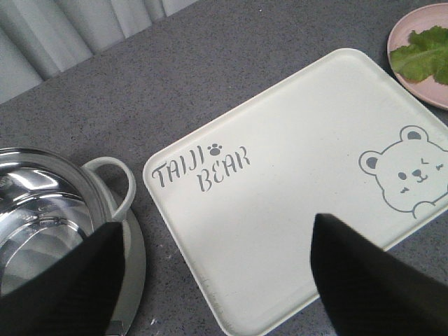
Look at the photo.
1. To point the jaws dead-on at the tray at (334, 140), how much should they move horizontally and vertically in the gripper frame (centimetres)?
16.9 right, 8.9 down
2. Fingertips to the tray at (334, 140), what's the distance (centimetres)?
39.7
